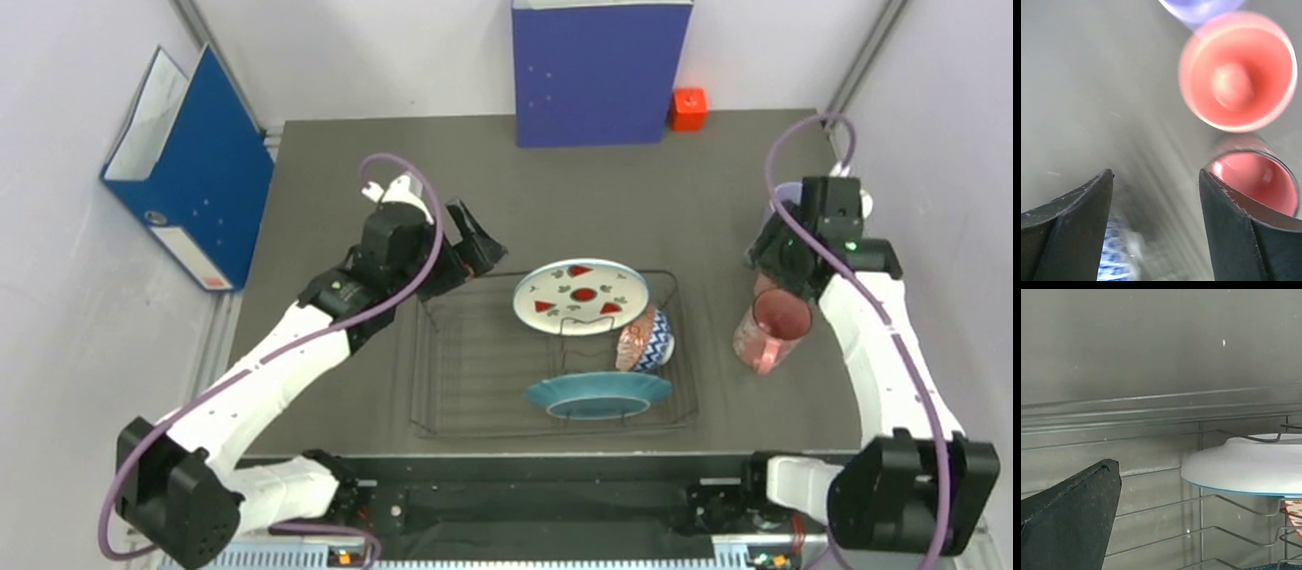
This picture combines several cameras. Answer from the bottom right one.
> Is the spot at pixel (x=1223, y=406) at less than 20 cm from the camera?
no
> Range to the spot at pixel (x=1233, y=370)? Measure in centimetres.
Roughly 38.4 cm.
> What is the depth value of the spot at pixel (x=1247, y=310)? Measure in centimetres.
38.7 cm, roughly.
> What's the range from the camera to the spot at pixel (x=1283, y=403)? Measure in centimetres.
Somewhere near 42.1 cm.
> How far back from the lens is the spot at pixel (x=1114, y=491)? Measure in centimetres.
15.0 cm.
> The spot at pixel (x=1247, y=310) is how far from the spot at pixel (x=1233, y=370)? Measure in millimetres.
Straight line: 65 mm.
